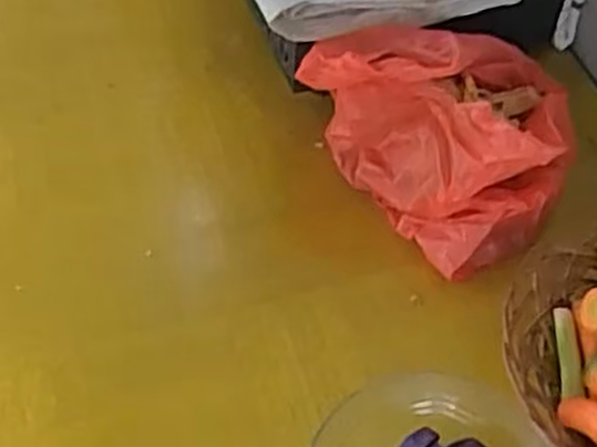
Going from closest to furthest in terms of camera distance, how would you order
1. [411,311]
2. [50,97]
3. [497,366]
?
[497,366]
[411,311]
[50,97]

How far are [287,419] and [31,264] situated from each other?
8.77 inches

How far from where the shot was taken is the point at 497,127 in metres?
0.605

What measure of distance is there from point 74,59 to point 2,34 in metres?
0.081

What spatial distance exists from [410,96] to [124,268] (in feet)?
0.821

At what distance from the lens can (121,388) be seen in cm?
61.4

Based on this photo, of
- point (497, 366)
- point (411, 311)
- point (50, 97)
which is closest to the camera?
point (497, 366)

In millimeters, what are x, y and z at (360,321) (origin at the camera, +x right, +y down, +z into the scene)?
(46, 73, 645)

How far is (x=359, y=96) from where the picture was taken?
63.9cm

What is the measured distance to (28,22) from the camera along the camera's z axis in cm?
82.4

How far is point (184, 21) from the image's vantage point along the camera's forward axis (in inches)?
32.32

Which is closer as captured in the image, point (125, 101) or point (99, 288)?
point (99, 288)

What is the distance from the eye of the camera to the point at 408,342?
630 mm

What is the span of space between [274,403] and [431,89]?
9.94 inches

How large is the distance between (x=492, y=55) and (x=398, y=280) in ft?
0.670

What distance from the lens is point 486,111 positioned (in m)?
0.605

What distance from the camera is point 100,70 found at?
0.773m

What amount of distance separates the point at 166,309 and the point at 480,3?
349 mm

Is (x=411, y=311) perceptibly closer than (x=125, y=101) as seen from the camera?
Yes

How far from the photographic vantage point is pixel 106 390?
0.614m

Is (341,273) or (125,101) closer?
(341,273)

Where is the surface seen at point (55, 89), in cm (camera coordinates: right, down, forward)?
(-21.2, -11.8, 76.2)

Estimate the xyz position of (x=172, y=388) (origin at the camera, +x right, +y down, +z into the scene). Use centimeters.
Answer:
(-8.9, 11.6, 61.7)
